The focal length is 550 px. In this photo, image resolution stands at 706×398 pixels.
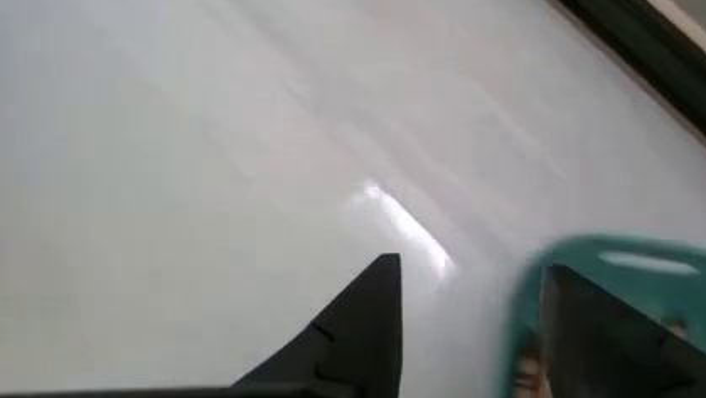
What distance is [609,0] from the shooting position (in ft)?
0.86

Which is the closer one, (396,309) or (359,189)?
(396,309)

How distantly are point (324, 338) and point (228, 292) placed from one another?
187 millimetres

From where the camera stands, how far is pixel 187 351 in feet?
0.80

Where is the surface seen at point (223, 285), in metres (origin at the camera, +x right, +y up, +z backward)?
(-0.056, -0.038, -0.251)

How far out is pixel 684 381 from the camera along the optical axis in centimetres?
6.1

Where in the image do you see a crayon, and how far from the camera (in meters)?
[526, 397], 0.212 meters

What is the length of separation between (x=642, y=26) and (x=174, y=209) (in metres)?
0.24

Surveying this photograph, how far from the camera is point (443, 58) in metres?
0.28

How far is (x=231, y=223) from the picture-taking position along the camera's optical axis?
0.26 metres

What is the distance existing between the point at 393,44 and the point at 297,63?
0.165 ft

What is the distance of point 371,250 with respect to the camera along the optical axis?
0.25 meters

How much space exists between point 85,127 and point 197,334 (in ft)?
0.38

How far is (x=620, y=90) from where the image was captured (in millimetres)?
256

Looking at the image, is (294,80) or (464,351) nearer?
(464,351)

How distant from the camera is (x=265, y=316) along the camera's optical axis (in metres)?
0.24

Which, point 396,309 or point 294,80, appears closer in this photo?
point 396,309

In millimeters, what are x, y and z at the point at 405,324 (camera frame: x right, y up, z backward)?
(23, -54, -234)
